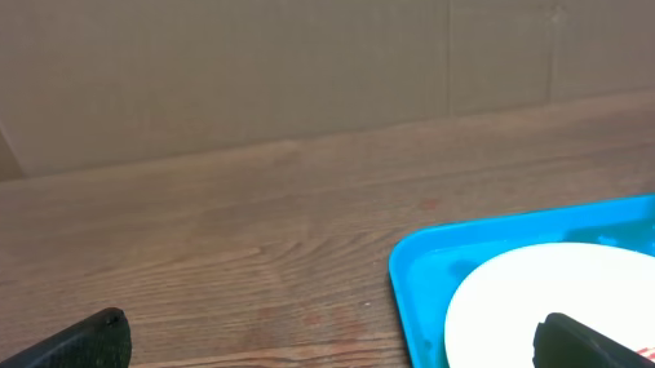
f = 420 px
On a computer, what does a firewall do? Filters network traffic
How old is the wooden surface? I can't tell the age of the wooden surface from the photo.
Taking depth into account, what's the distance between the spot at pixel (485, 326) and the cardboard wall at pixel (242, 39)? 463 millimeters
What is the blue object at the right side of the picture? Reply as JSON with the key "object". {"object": "tray"}
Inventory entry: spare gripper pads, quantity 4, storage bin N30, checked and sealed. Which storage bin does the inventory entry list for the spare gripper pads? The spare gripper pads are listed in storage bin N30.
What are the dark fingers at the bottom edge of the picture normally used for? Gripping and picking up objects
